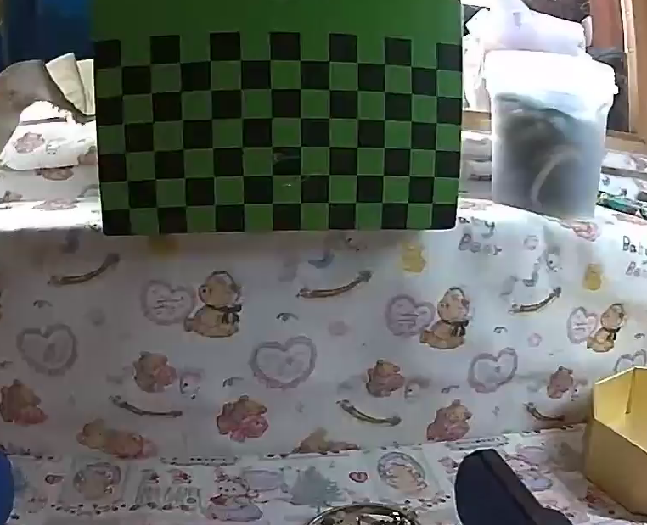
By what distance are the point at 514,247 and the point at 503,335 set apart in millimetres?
55

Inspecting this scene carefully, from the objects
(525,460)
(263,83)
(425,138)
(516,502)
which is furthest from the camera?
(525,460)

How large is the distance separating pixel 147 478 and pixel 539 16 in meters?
0.547

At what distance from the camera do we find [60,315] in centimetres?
25.0

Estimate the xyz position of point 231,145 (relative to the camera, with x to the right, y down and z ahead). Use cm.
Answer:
(-4.0, -5.3, 22.6)

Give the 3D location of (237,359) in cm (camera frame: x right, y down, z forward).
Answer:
(-4.6, 5.3, 27.7)

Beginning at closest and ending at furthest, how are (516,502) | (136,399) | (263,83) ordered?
1. (516,502)
2. (263,83)
3. (136,399)

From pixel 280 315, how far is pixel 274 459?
0.088m

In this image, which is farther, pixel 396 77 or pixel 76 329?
pixel 76 329

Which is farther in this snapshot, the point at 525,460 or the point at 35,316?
the point at 525,460

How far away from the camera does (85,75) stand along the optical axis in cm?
24.7

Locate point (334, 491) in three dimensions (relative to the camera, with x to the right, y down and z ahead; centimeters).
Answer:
(0.9, 12.3, 26.4)

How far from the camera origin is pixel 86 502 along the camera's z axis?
9.10 inches

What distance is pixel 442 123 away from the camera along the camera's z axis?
0.242 meters

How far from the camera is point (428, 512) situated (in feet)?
0.819

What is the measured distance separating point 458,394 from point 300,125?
0.188 meters

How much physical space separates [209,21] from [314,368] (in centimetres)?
18.9

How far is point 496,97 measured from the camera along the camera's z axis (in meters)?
0.323

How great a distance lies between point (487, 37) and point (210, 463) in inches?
18.25

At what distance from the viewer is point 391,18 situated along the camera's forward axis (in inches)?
8.76

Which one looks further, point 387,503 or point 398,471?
point 398,471

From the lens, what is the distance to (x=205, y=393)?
278 millimetres

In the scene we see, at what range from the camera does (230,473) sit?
271mm
